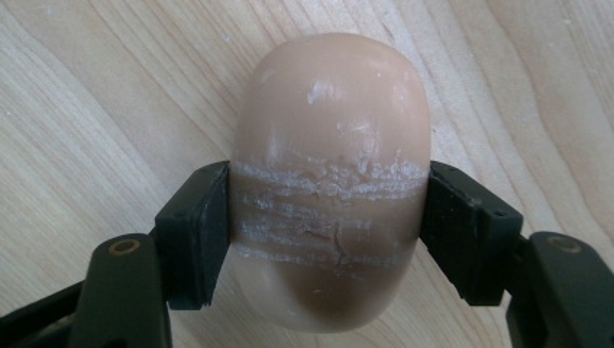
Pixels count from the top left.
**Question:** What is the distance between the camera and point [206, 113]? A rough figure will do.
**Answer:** about 4 in

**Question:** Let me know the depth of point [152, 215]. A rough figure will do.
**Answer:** about 5 in

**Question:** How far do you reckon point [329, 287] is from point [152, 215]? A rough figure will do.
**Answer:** about 3 in

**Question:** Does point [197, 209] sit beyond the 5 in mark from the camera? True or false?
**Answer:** false

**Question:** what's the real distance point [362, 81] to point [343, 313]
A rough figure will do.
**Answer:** about 2 in

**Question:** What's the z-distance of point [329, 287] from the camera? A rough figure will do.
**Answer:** about 3 in

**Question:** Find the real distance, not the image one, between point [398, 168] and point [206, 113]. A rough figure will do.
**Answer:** about 3 in

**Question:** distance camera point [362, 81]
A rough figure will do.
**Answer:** about 3 in

